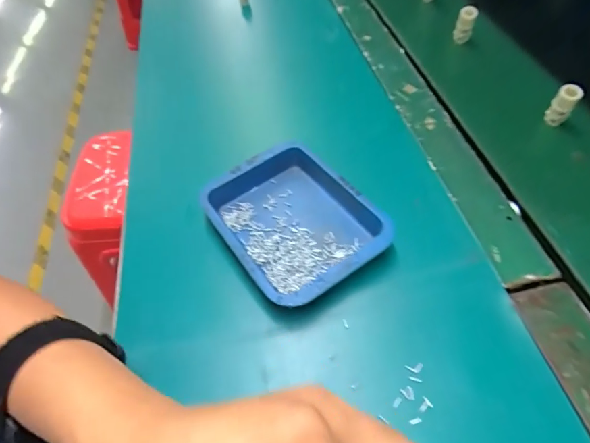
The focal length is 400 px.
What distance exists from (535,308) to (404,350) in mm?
104

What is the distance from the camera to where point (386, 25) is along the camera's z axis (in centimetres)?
55.7

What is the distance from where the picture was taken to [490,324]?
0.29 m

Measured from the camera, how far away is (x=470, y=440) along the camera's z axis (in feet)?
0.83

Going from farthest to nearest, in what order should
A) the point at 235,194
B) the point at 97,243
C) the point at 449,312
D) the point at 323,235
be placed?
the point at 97,243
the point at 235,194
the point at 323,235
the point at 449,312

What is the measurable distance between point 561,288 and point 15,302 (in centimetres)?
38.4

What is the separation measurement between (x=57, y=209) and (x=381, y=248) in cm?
140.0

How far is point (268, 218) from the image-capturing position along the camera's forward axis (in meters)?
0.37

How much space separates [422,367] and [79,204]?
720mm

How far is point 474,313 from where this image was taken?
0.973ft

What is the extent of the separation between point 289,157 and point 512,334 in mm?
240

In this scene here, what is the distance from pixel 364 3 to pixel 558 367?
553 mm

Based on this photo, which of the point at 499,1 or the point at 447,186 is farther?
the point at 499,1

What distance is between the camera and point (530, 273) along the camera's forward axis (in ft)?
1.04

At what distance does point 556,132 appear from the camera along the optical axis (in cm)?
42.2

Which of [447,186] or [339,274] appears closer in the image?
[339,274]

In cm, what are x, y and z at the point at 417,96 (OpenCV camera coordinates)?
(14.2, -14.5, 45.9)

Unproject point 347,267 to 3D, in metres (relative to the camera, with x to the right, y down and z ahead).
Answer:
(0.040, 0.035, 0.304)

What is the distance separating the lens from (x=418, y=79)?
0.48 m

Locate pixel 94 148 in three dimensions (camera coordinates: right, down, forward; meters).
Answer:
(-0.435, -0.159, 0.858)

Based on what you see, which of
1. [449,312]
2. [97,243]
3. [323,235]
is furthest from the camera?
[97,243]

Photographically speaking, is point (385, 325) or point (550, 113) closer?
point (385, 325)

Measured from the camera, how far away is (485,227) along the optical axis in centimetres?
34.7
